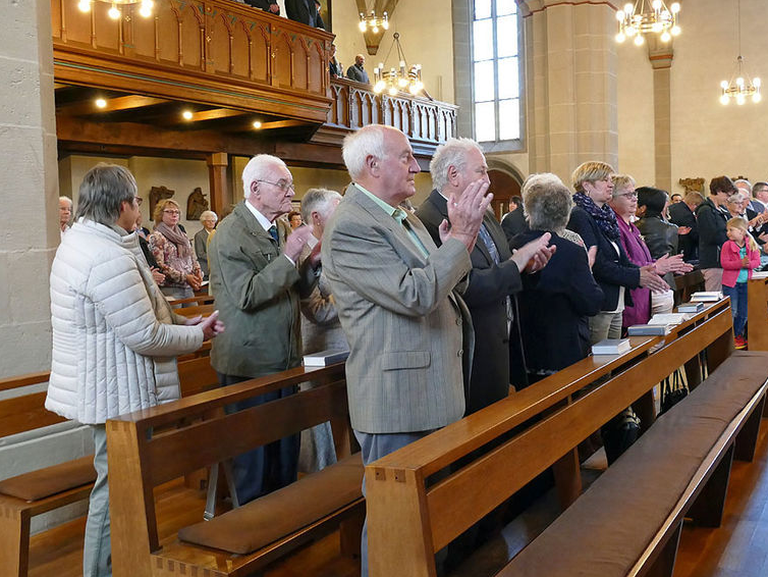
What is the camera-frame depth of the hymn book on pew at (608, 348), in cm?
304.9
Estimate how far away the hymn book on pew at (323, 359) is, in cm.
302.3
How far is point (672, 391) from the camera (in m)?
4.19
